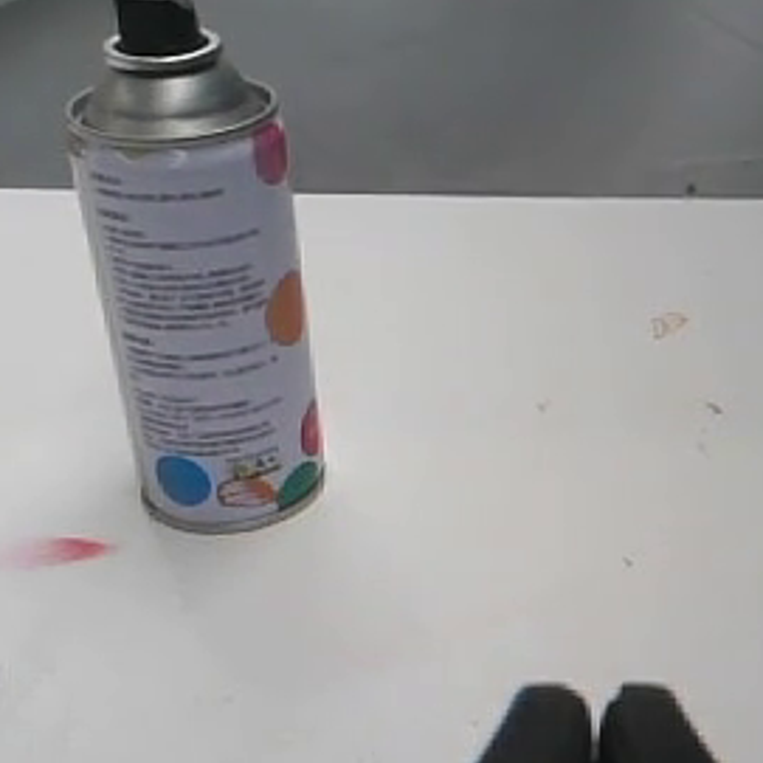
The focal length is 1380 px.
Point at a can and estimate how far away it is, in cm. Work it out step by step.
Pixel: (178, 144)
Edges: (98, 276), (297, 239)
Span in the image = √((297 − 98)² + (276 − 239)²) = 202 px
Actual span ≈ 5.5 cm
Distance = focal length × actual span ÷ span in the image = 1380 × 5.5 ÷ 202 = 37.6 cm
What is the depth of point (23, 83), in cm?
73.0
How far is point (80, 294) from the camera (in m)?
0.538
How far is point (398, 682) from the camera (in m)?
0.359
